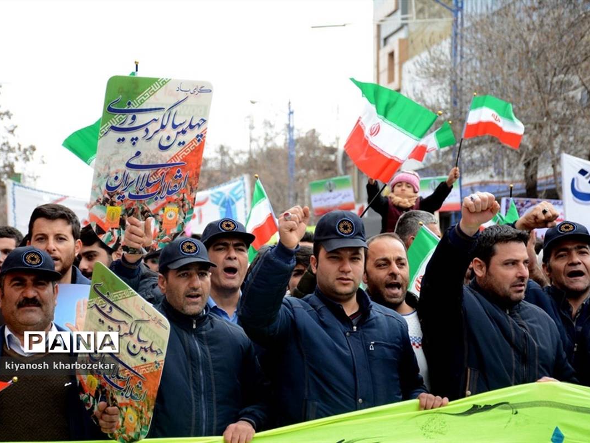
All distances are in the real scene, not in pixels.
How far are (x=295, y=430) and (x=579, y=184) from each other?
295 inches

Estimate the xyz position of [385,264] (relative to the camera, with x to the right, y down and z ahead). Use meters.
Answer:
(0.52, 0.25, 5.14)

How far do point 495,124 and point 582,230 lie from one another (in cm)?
454

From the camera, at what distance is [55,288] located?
4387 millimetres

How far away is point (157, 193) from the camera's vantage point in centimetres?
481

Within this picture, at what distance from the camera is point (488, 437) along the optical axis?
3.98 meters

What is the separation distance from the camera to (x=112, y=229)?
4.75 meters

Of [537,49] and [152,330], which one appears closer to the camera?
[152,330]

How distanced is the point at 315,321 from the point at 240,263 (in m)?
1.13

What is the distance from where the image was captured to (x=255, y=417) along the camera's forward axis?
4168 millimetres

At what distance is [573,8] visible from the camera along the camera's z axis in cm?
1786

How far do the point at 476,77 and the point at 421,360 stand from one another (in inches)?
808

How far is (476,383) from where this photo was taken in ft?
14.5

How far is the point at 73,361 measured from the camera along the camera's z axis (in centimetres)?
412

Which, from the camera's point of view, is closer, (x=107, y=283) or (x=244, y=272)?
(x=107, y=283)

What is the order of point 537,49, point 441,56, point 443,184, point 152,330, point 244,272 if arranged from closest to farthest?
1. point 152,330
2. point 244,272
3. point 443,184
4. point 537,49
5. point 441,56

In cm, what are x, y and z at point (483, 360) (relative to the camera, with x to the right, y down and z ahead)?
(93, 68, 445)

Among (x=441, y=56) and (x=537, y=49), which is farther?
(x=441, y=56)

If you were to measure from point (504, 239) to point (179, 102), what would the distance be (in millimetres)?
1879

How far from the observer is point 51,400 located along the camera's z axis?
4047 millimetres

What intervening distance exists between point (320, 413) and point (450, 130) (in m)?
6.58

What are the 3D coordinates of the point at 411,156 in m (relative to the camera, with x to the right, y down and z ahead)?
(1.16, -0.65, 8.95)

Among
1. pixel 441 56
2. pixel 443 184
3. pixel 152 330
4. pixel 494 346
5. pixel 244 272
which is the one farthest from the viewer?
pixel 441 56
